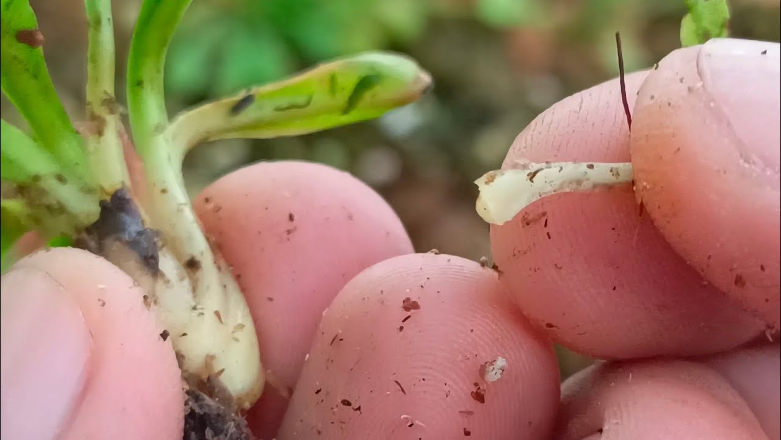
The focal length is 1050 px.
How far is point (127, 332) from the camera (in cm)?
6.2
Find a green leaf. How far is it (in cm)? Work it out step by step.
Pixel: (307, 101)
Edges: (166, 136), (426, 73)
Size in the image = sqrt((426 - 166)^2 + (136 - 73)^2) = 268 px
True size: about 2.0 cm
Depth = focal length * true size / size in the image = 1050 * 2.0 / 268 = 7.8 cm
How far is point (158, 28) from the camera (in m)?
0.07
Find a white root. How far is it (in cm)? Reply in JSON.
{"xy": [542, 184], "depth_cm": 6.0}
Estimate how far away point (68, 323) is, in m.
0.06
